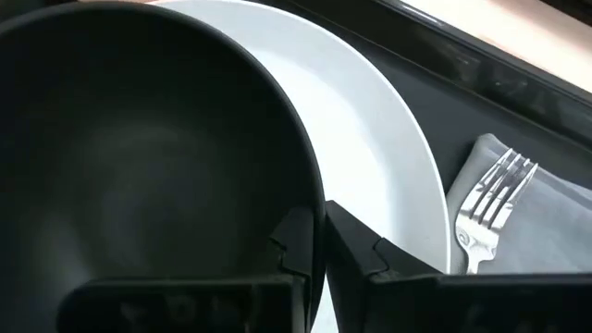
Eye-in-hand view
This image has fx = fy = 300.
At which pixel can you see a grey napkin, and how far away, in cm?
532,231, 18 cm

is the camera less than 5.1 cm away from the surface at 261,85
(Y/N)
N.

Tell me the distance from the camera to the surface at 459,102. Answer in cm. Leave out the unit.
20

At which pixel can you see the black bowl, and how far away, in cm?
139,148, 14 cm

